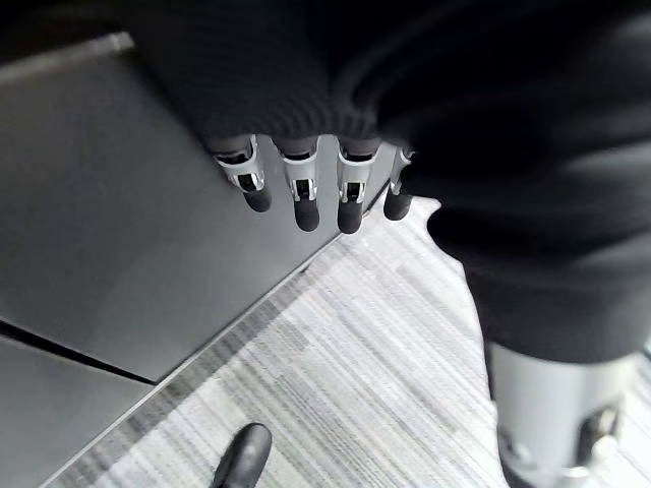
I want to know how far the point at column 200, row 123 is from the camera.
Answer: Its depth is about 8.8 cm.
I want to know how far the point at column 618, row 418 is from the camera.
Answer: Its depth is about 8.2 cm.
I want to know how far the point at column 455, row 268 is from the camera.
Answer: Its depth is about 79.9 cm.
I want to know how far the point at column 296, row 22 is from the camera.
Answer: Its depth is about 6.2 cm.
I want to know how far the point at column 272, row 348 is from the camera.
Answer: Its depth is about 60.0 cm.
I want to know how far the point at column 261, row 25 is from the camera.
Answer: Its depth is about 6.3 cm.
